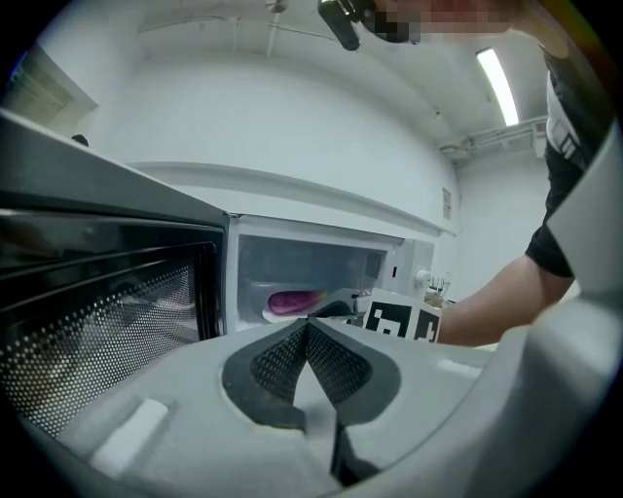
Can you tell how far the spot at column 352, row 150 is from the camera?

~132 centimeters

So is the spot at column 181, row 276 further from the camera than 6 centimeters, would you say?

yes

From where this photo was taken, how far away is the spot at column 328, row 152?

~124 centimeters

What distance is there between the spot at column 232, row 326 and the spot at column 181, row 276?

~15 centimeters

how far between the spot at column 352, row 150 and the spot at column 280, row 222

~154 centimeters

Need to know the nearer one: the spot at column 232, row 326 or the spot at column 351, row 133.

the spot at column 232, row 326

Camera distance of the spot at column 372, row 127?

~138 centimeters

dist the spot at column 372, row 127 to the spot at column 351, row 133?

~37 centimeters

